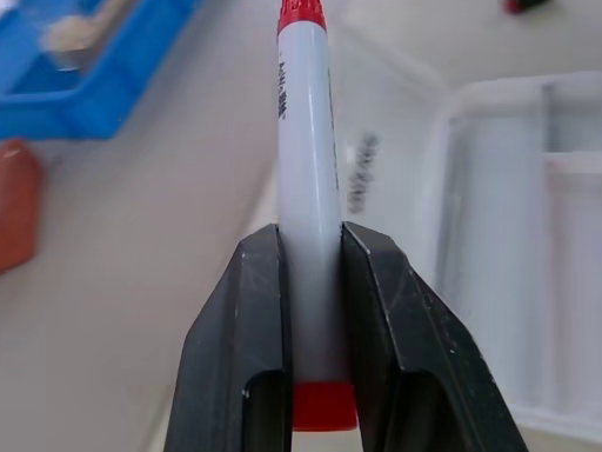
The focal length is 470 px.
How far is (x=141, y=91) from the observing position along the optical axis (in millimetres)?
419

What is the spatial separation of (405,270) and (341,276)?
0.016 m

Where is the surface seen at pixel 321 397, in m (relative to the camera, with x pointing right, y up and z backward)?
(0.003, -0.029, -0.078)

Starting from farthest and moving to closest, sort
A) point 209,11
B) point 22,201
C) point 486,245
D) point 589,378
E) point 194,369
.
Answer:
point 209,11 > point 22,201 > point 486,245 > point 589,378 > point 194,369

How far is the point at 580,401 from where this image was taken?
0.629ft

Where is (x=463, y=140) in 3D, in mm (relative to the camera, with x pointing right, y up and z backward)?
(95, 50, -277)

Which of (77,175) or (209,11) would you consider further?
(209,11)

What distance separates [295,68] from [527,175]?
186mm

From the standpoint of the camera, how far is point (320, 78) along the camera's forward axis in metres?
0.115

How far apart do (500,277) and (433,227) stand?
0.131 feet

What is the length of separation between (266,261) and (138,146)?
34.2 centimetres

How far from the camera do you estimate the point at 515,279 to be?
0.227 metres

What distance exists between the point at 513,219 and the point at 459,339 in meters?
0.199

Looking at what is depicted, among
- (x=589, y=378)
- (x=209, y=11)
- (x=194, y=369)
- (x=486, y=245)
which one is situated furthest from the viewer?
(x=209, y=11)

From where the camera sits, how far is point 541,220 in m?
0.240

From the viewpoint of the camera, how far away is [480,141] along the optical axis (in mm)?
274

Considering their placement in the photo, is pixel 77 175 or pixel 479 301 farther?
pixel 77 175

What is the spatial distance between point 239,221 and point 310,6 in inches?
7.36

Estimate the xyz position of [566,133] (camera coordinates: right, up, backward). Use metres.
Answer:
(0.146, 0.051, -0.263)

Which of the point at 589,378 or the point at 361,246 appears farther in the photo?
the point at 589,378

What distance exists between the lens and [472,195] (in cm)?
25.5

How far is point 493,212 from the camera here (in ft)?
0.814

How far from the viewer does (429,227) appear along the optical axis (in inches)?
9.70
